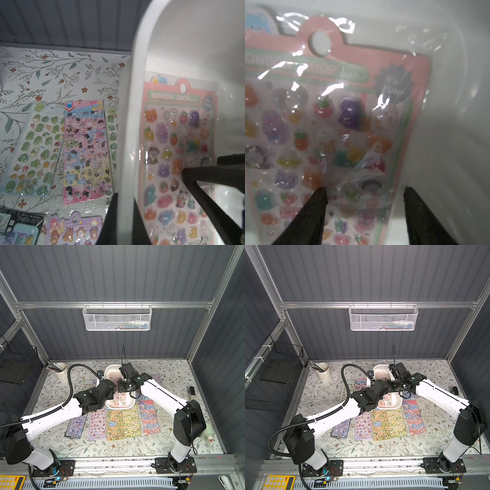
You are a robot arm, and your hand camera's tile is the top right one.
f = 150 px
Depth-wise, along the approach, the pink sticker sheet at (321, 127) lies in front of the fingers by 0.4 in.
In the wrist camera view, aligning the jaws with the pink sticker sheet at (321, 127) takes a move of 1.0 in left and 1.6 in up.
